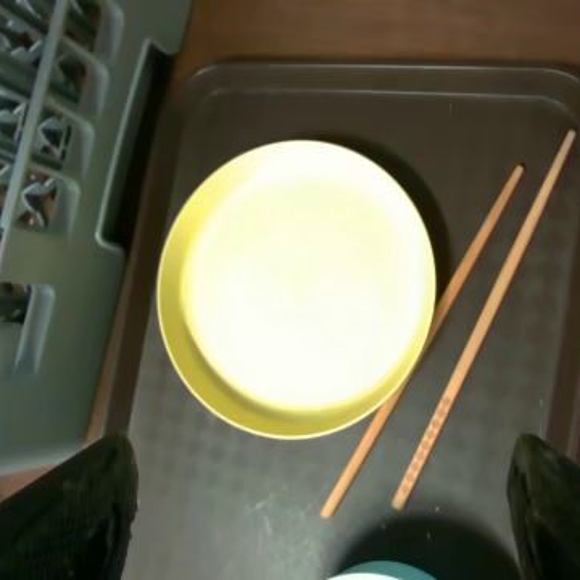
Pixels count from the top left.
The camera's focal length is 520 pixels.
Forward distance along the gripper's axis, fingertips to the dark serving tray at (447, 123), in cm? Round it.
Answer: 26 cm.
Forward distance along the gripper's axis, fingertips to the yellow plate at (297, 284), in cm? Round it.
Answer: 24 cm.
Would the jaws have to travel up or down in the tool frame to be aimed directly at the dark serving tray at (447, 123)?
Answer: Up.
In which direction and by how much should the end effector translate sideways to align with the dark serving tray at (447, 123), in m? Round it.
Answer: 0.08 m right.
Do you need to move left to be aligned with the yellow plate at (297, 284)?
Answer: Yes.
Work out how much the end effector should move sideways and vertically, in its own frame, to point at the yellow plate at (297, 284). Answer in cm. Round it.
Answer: 1 cm left, then 7 cm down.
